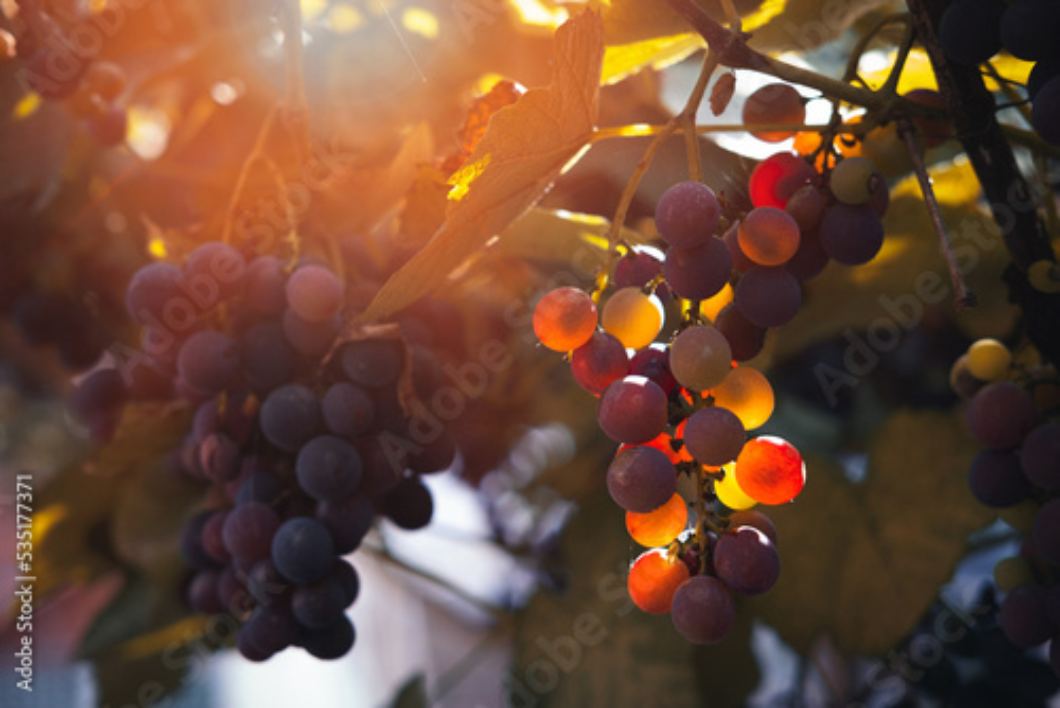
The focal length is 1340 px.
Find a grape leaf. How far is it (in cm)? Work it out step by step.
Location: (509, 164)
Edges: (372, 321), (603, 32)
Apparent size = √((603 − 372)² + (321 − 32)²) = 370 px
Real size ≈ 9.4 cm
Distance = focal length × real size ÷ apparent size = 1340 × 9.4 ÷ 370 = 34.0 cm
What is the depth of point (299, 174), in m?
0.439
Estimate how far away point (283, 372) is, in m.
0.414
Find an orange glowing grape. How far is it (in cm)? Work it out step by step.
Location: (770, 471)
Edges: (745, 448), (798, 494)
Apparent size = √((798 − 745)² + (494 − 448)²) = 70 px
Real size ≈ 1.6 cm
Distance = focal length × real size ÷ apparent size = 1340 × 1.6 ÷ 70 = 30.6 cm
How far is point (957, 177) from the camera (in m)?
0.427
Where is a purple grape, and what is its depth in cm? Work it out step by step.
Location: (698, 270)
Edges: (666, 280), (732, 259)
Apparent size = √((732 − 666)² + (280 − 259)²) = 69 px
Real size ≈ 1.6 cm
Distance = focal length × real size ÷ apparent size = 1340 × 1.6 ÷ 69 = 31.1 cm
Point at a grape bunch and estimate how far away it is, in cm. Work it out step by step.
Location: (709, 374)
Edges: (654, 611), (776, 98)
Apparent size = √((776 − 654)² + (611 − 98)²) = 527 px
Real size ≈ 12.3 cm
Distance = focal length × real size ÷ apparent size = 1340 × 12.3 ÷ 527 = 31.3 cm
